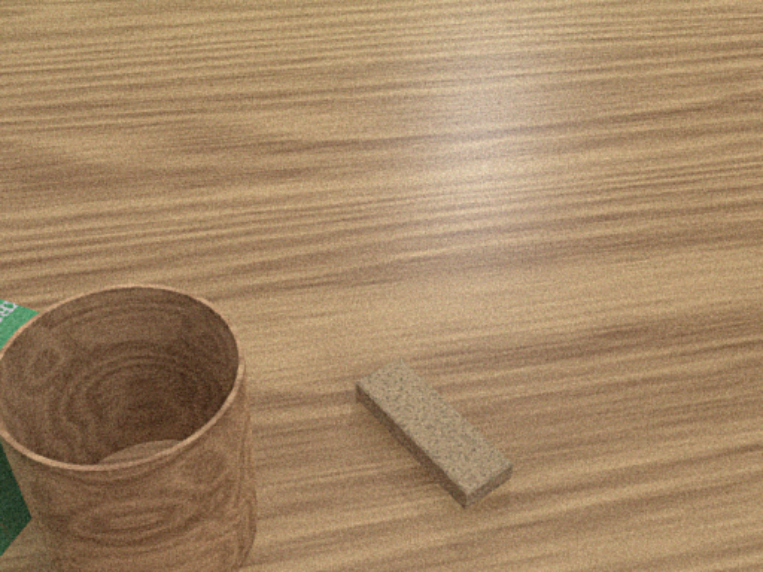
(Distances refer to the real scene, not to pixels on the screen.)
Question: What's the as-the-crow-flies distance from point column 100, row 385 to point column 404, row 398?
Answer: 0.107 metres

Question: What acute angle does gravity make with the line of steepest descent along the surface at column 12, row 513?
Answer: 0°

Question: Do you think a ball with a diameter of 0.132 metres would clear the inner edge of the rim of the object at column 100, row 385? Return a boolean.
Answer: false

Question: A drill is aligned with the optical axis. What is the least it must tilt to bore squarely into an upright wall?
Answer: 42°

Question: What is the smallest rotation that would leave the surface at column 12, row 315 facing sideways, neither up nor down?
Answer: 90°

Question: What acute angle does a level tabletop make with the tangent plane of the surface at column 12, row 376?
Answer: 90°

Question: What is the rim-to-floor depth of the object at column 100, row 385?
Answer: 0.073 metres

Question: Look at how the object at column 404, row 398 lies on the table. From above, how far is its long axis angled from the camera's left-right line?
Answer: 52°

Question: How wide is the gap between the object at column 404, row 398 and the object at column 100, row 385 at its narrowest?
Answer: 0.053 metres

